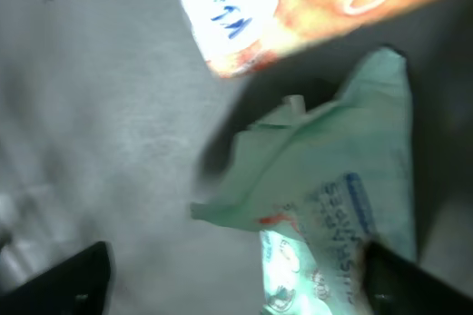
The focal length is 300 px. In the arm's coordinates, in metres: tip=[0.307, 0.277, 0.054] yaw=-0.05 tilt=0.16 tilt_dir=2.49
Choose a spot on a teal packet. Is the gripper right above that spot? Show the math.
Teal packet: at (315, 187)
Going straight down, the gripper lands at: (244, 204)
Error right in the image ≈ 0.024 m
Error up in the image ≈ 0.026 m
Image right, in the arm's axes = (cos(yaw), sin(yaw)) = (cos(-0.05), sin(-0.05)) = (0.999, -0.050)
Image up, in the arm's axes = (-sin(yaw), cos(yaw)) = (0.050, 0.999)
Move = error right · image right + error up · image up = 0.024 · (0.999, -0.050) + 0.026 · (0.050, 0.999) = (0.025, 0.025) m
Goal = tip + move = (0.307, 0.277) + (0.025, 0.025) = (0.332, 0.302) m
Distance to move = √(0.025² + 0.025²) = 0.035 m
Lined up (within 0.02 m)? 0.035 ≥ 0.02, so no
